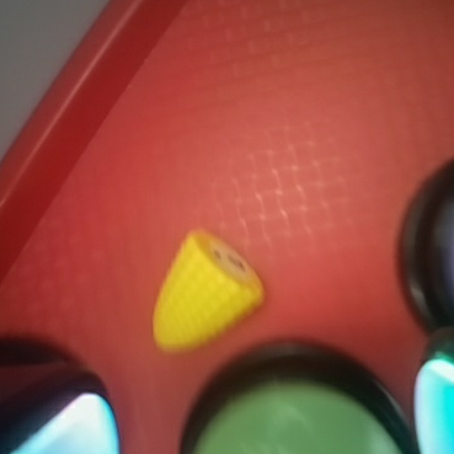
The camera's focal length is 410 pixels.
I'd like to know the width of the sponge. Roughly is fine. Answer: Not found.
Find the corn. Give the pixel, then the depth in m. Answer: [204, 292], 0.14 meters
